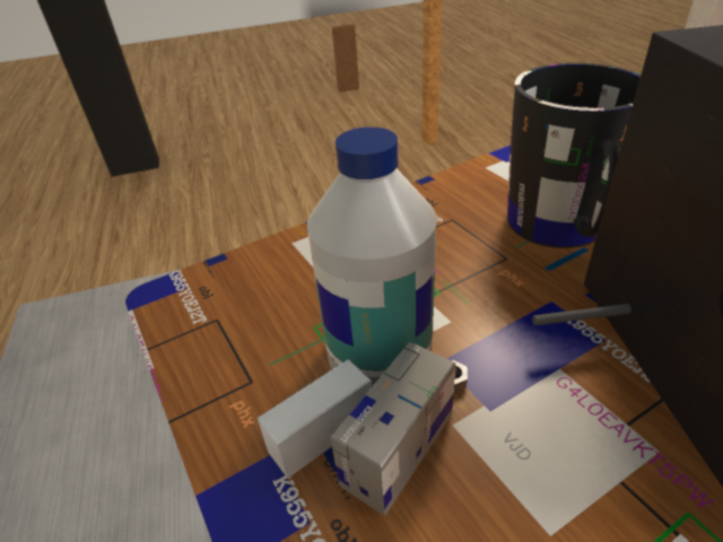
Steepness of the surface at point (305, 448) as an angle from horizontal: 90 degrees
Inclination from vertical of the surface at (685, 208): 0 degrees
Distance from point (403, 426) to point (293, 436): 5.8 centimeters
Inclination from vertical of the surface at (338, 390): 90 degrees
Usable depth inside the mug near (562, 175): 11.0 centimeters
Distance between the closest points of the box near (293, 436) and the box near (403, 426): 0.9 centimeters
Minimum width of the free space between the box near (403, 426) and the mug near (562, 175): 16.4 centimeters
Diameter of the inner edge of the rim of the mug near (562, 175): 8.6 centimeters
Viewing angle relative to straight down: 51 degrees
